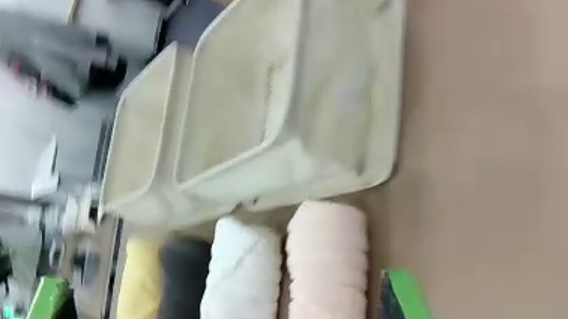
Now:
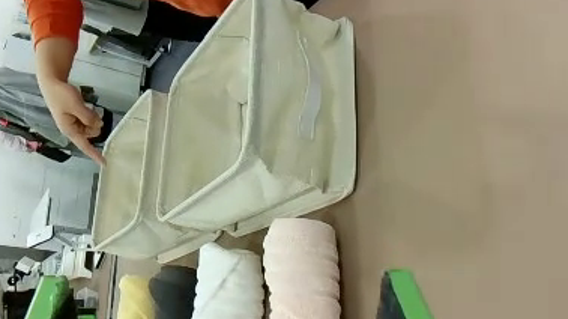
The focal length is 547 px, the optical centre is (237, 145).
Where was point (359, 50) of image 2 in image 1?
[410, 26]
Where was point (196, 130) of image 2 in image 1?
[220, 93]
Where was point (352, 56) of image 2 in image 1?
[401, 31]
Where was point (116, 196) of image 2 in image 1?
[129, 154]
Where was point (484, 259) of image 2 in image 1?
[532, 271]
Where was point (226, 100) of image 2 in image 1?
[255, 64]
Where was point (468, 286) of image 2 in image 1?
[510, 298]
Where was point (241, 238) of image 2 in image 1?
[260, 213]
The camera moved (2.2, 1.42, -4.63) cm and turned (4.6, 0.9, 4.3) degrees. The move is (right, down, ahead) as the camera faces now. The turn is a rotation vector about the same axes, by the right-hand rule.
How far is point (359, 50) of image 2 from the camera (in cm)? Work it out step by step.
In image 1: (410, 26)
Lens distortion: too large to triangulate
Estimated depth ≈ 59.6 cm
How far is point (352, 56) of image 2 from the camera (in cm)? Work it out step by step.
In image 1: (401, 31)
Lens distortion: too large to triangulate
Estimated depth ≈ 59.3 cm
